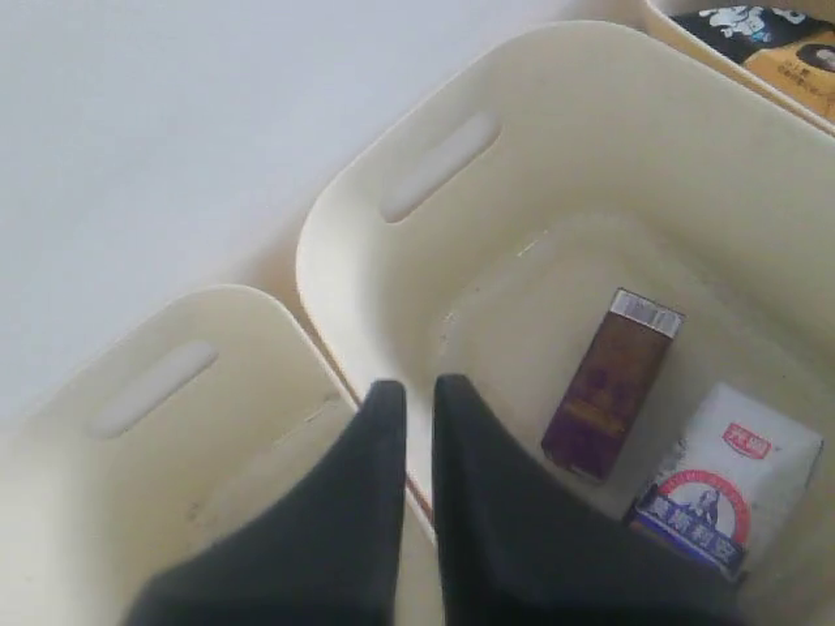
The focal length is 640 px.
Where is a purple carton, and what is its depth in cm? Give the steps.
Position in the image: (607, 386)
Edge pixels: (569, 469), (650, 302)
Size in the image = √((650 − 569)² + (469 − 302)²) = 186 px
Real size ≈ 9.0 cm
Distance from the camera = focal length × real size / size in the image = 640 × 9.0 / 186 = 31.0 cm
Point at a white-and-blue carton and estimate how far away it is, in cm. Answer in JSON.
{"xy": [724, 483], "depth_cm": 24.8}
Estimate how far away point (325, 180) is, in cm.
29.8
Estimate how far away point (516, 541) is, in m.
0.064
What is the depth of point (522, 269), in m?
0.378
